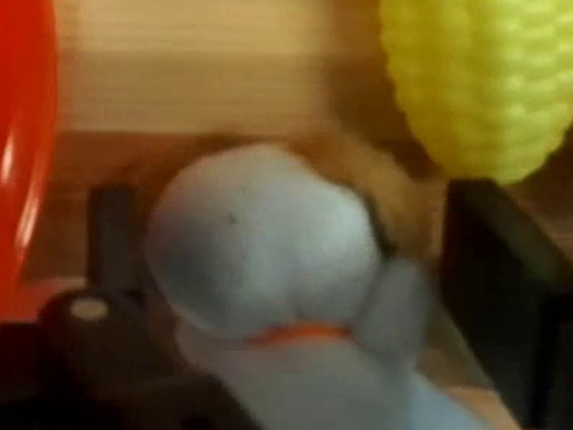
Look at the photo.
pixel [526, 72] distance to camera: 15.9 cm.
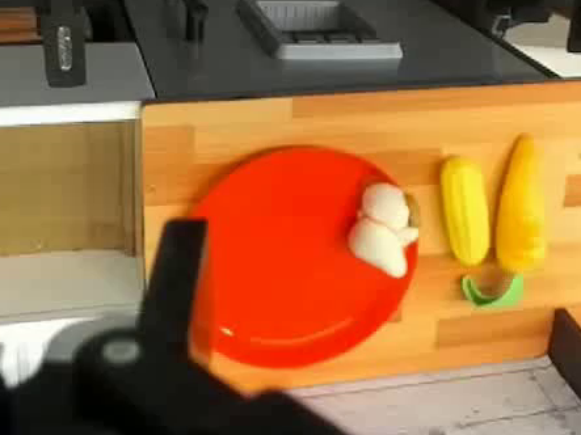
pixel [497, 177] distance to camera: 74.3 cm.
